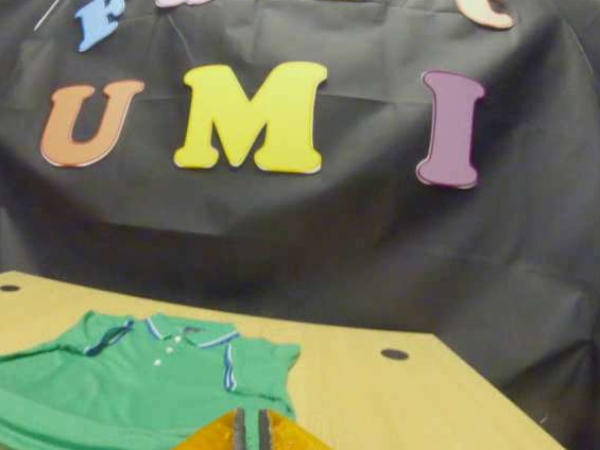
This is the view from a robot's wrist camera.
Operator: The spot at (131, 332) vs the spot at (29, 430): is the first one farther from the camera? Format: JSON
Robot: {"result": true}
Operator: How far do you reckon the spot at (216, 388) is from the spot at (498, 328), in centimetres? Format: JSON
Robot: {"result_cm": 64.0}
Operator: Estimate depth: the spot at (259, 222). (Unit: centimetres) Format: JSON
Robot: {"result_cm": 74.4}
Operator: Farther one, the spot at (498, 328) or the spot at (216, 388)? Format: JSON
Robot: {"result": "spot at (498, 328)"}
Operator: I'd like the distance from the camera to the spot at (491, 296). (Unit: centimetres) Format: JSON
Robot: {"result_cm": 67.9}
